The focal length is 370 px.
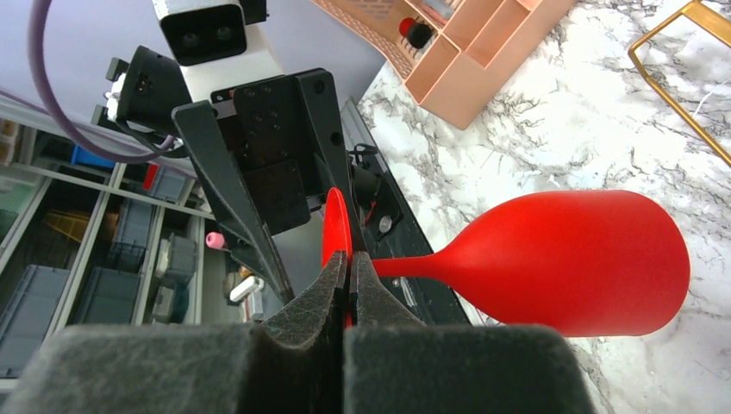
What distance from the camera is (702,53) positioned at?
0.321 metres

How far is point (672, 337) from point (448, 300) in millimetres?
231

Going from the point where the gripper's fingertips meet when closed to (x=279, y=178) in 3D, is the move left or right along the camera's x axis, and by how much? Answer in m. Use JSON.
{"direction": "left", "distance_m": 0.052}

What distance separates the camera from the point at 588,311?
0.169 meters

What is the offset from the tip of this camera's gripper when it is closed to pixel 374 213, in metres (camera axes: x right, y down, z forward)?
(0.017, -0.011, 0.500)

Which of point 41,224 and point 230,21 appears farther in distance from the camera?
point 41,224

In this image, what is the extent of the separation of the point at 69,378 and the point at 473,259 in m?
0.165

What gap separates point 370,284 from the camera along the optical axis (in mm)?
105

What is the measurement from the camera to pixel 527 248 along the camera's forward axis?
0.559ft

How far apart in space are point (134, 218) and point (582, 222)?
2.766 meters

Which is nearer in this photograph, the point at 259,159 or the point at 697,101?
the point at 259,159

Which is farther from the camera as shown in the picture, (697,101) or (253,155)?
(697,101)

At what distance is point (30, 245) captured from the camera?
204.9 cm

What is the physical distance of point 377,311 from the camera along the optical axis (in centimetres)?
8.5

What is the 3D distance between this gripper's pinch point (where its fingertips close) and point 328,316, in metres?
0.066

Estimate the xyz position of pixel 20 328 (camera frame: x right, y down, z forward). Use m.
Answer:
(-1.587, 0.544, 1.693)

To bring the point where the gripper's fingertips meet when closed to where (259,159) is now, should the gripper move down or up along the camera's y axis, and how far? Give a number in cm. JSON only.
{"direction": "up", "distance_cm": 5.0}

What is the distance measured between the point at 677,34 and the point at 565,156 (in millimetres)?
140

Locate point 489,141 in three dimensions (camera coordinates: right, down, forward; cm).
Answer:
(16.0, -8.8, 49.0)

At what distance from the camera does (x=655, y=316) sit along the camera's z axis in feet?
0.572

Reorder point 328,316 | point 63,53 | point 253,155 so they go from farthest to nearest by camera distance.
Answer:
point 63,53
point 253,155
point 328,316

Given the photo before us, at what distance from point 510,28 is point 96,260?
2.486 metres

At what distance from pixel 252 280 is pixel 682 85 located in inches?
35.46

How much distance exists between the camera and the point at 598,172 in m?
0.366

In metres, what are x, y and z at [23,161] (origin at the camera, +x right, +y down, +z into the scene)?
(-1.974, -0.272, 2.123)

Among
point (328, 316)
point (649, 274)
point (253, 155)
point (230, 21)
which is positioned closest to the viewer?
point (328, 316)

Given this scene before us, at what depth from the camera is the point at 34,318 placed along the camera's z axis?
5.735 feet
